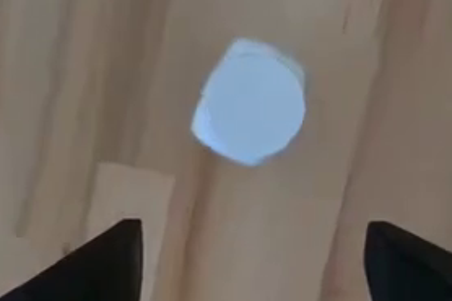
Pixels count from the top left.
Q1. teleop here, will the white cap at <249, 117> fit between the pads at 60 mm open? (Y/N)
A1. Y

